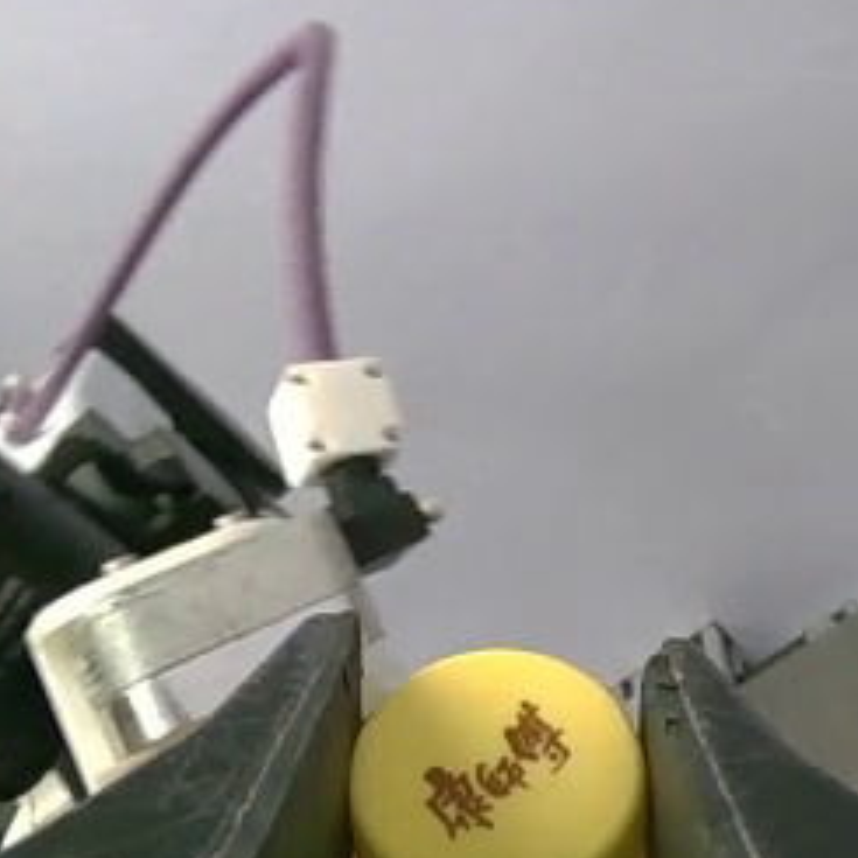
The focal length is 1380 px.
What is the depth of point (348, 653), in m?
0.130
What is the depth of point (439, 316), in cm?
82.2
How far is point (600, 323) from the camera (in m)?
0.818
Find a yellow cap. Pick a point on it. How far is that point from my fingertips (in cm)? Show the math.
Where the fingertips would meet: at (501, 651), depth: about 14.9 cm
Yellow cap: at (502, 768), depth: about 12.7 cm
Forward = object depth - fingertip depth = 12.7 - 14.9 = -2.2 cm
Right of the fingertips: about 0.1 cm
Down from the fingertips: about 0.8 cm
Total distance = sqrt(forward^2 + right^2 + down^2) = sqrt((-2.2)^2 + 0.1^2 + 0.8^2) = 2.3 cm
